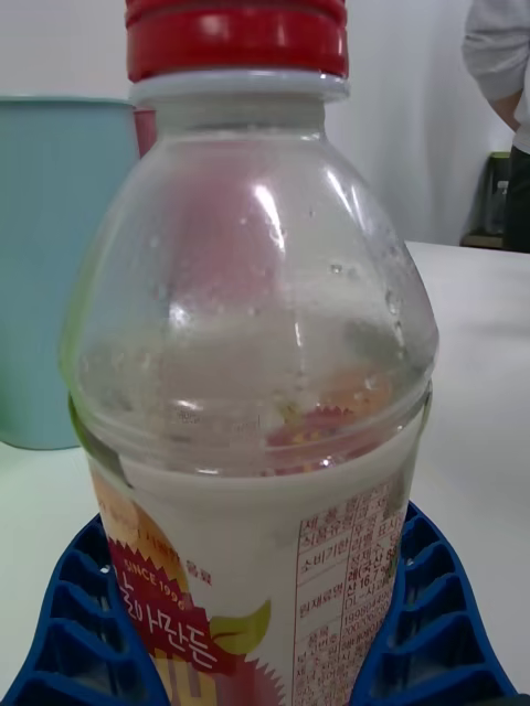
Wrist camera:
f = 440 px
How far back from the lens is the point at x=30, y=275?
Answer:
Approx. 10.2 inches
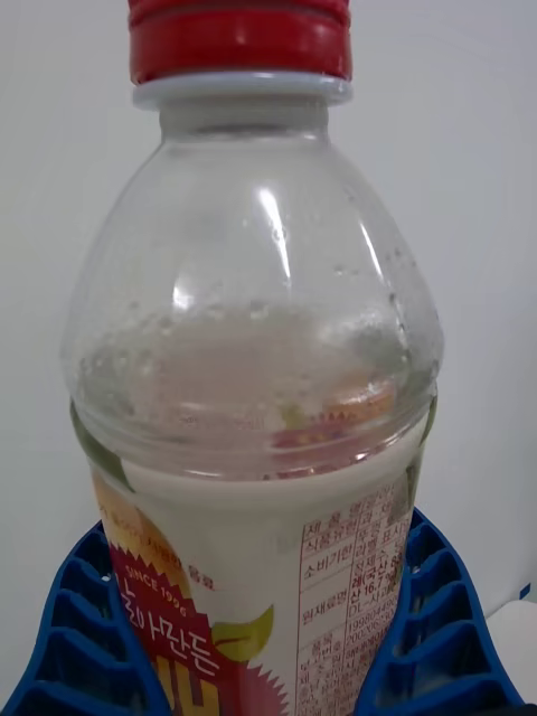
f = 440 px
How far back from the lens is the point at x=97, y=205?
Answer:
Approx. 9.2 inches
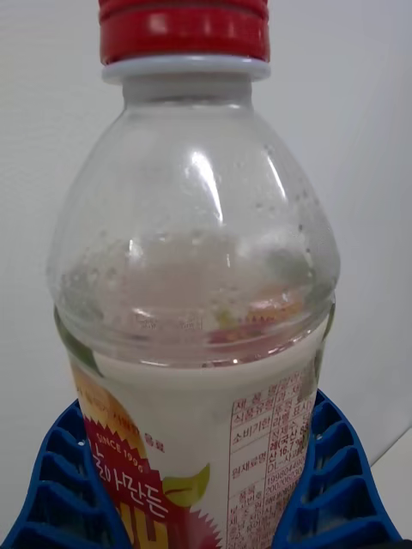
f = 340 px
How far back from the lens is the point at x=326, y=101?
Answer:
Approx. 11.7 inches
